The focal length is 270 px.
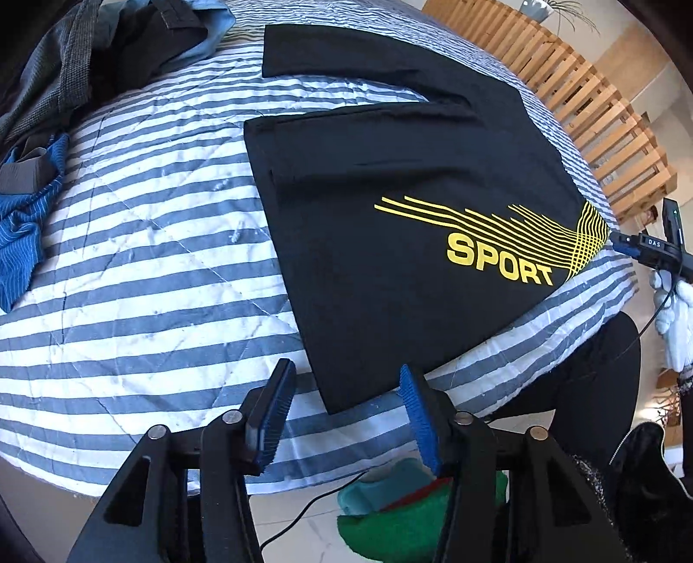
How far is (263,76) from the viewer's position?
0.677 feet

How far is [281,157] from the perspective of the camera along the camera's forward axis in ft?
0.560

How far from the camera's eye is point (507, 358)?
16.1 centimetres

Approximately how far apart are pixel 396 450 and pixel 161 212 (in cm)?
20.7

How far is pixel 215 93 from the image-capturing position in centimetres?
18.4

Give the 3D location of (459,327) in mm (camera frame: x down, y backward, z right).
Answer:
(22, -163, 74)

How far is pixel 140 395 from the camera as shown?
107mm

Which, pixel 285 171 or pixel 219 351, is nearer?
pixel 219 351

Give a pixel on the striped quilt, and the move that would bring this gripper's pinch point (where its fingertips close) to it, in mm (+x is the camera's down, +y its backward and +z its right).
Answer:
(152, 269), offset (-50, 0, -118)

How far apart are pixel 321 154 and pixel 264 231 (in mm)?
75

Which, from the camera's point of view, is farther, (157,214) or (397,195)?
(397,195)

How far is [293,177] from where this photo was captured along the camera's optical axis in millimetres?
168

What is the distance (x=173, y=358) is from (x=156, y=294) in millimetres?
40

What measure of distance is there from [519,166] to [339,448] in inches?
13.40

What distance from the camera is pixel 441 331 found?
0.159m

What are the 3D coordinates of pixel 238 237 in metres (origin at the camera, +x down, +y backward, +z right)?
(-0.034, -0.150, -0.066)

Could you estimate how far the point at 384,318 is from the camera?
0.503 feet

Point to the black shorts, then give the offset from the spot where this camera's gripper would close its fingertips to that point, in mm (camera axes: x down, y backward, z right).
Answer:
(390, 182), offset (-117, -53, 32)

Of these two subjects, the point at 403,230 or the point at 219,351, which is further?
the point at 403,230
